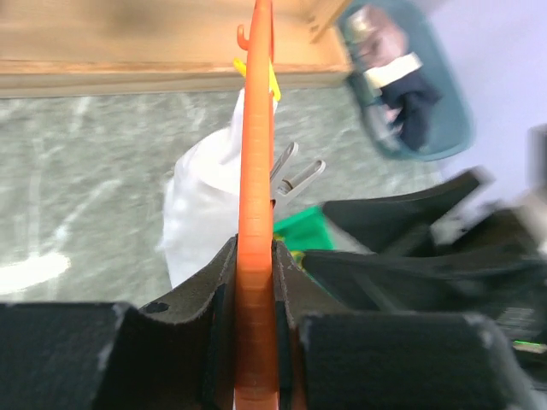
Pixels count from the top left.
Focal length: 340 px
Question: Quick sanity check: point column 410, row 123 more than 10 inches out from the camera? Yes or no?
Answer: Yes

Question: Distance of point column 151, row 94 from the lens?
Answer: Estimated at 19.0 inches.

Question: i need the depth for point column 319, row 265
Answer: I'd say 7.8 inches.

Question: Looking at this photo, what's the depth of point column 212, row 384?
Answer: Depth: 2.8 inches.

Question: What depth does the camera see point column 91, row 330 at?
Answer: Point column 91, row 330 sits about 1.3 inches away.

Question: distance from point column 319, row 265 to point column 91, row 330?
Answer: Somewhere around 6.8 inches.

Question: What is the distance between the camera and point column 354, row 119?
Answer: It's about 26.5 inches away.

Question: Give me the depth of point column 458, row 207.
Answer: It's 9.5 inches away.

